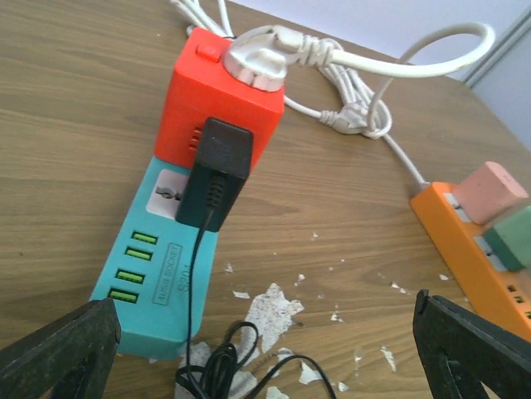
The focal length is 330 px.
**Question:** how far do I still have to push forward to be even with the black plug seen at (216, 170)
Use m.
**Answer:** Still 0.062 metres.

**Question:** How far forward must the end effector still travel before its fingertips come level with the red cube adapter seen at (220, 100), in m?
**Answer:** Approx. 0.096 metres.

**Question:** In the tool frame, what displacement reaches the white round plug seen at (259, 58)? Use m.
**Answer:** Go 0.003 metres left, 0.067 metres up and 0.111 metres forward.

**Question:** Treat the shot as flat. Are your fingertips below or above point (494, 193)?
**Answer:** The fingertips appear below point (494, 193) in the shot.

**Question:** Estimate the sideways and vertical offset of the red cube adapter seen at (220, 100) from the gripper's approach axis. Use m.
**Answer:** In the tool frame, pointing the fingers straight at the red cube adapter seen at (220, 100) calls for a shift of 0.023 metres left and 0.048 metres up.

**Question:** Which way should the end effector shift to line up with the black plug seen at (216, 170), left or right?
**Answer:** From what I can see, left.

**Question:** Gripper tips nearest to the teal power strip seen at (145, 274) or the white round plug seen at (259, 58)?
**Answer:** That would be the teal power strip.

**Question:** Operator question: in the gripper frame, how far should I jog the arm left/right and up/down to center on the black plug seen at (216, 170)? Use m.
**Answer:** The in-plane displacement from the gripper axis to the black plug seen at (216, 170) amounts to 0.022 metres left and 0.024 metres up.

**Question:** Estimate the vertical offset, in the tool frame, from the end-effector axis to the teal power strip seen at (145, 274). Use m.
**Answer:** The gripper's vertical error to the teal power strip seen at (145, 274), expressed in its own frame, is 0.021 metres down.

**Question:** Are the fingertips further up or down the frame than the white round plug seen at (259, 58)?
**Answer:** The fingertips are further down in the frame.

